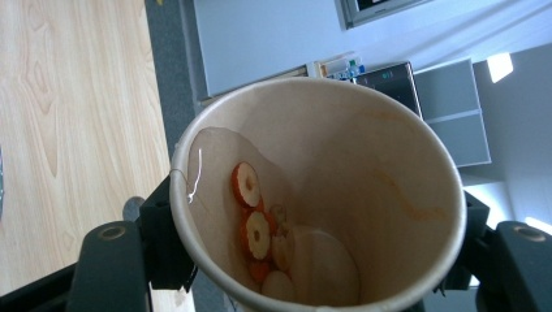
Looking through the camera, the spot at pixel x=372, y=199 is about 106 mm away.
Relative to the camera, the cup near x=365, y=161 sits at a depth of 106 mm.
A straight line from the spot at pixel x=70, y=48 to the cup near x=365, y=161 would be 415 mm long.
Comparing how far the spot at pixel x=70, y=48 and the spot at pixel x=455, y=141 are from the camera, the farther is the spot at pixel x=455, y=141.
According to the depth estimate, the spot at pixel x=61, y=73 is 343 mm from the camera.
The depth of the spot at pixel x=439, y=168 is 77 mm.
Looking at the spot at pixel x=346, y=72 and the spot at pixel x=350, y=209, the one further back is the spot at pixel x=346, y=72.
